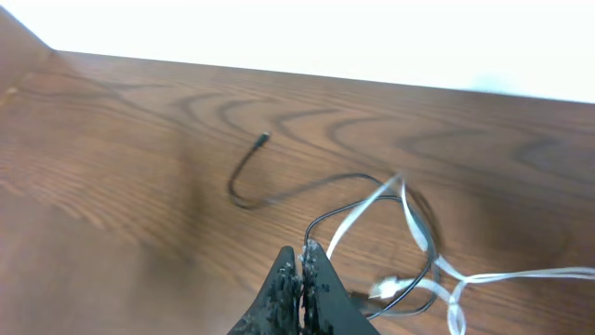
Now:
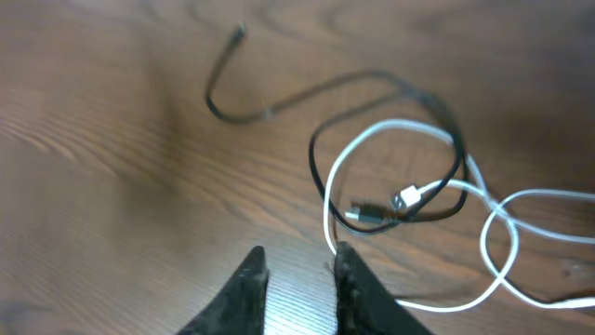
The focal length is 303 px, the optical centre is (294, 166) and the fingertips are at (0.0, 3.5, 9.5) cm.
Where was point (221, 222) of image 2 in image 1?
[230, 294]
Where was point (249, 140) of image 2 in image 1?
[260, 223]
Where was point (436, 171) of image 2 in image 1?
[414, 262]
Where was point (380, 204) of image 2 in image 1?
[369, 287]
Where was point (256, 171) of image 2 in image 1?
[265, 250]
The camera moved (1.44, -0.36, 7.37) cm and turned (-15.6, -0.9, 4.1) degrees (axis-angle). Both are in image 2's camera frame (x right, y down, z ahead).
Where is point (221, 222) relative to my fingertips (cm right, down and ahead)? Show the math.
Match in image 1: (230, 294)
Lens distortion: small
With the camera's turn undone = (230, 294) rotated by (15.6, 0.9, -4.1) degrees = (245, 208)
Shift in x = 245 - 221 = 24 px
Pixels from centre = 245 - 294 = -49 px
Depth = (focal length * move right - pixels from centre * move ahead) / shift = (303 * 1.44 - (-49) * 7.37) / 24 = (436.32 - (-361.13)) / 24 = 797.45 / 24 = 33.2 cm
Right of the camera = (x - centre x) * depth / focal length = (221 - 294) * 33.2 / 303 = -8.0 cm
Down from the camera = (y - centre y) * depth / focal length = (222 - 166) * 33.2 / 303 = 6.1 cm
Offset = (right, down, depth) - fingertips = (-8.0, 6.1, 33.2) - (0.0, 3.5, 9.5) = (-8.0, 2.6, 23.7) cm
Between the fingers? no
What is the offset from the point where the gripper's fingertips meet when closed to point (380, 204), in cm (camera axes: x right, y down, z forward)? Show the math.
Match in image 1: (369, 287)
Lens distortion: small, but the point shifts too little to triangulate reliably
Depth by eye: about 28.6 cm
Right of the camera = (x - centre x) * depth / focal length = (380 - 294) * 28.6 / 303 = 8.1 cm
Down from the camera = (y - centre y) * depth / focal length = (204 - 166) * 28.6 / 303 = 3.6 cm
Offset = (right, down, depth) - fingertips = (8.1, 3.6, 28.6) - (0.0, 3.5, 9.5) = (8.1, 0.1, 19.1) cm
Between the fingers? no
